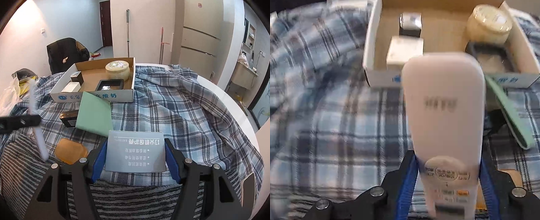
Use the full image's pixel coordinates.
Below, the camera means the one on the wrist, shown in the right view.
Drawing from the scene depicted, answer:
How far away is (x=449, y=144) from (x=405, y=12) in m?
0.288

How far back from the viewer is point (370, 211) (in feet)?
0.228

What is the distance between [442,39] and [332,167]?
0.785ft

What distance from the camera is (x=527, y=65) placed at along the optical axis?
0.793 ft

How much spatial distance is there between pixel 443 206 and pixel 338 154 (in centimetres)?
12.9

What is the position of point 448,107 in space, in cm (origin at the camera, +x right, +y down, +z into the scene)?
(2.0, -0.1, 8.7)

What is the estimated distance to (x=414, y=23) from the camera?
24.4 centimetres

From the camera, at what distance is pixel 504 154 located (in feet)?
0.657

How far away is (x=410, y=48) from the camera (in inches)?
9.67

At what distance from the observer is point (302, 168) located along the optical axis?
0.185 metres

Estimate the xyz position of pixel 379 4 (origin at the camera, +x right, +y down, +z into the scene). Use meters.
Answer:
(-0.051, -0.172, 0.279)

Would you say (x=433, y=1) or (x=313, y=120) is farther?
(x=433, y=1)

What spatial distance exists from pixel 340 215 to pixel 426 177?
6.0 centimetres

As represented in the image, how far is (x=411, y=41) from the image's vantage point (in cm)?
25.1

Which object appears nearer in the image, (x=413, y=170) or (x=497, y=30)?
(x=413, y=170)

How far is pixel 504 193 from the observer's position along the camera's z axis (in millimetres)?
71

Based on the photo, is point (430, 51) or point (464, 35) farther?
point (464, 35)
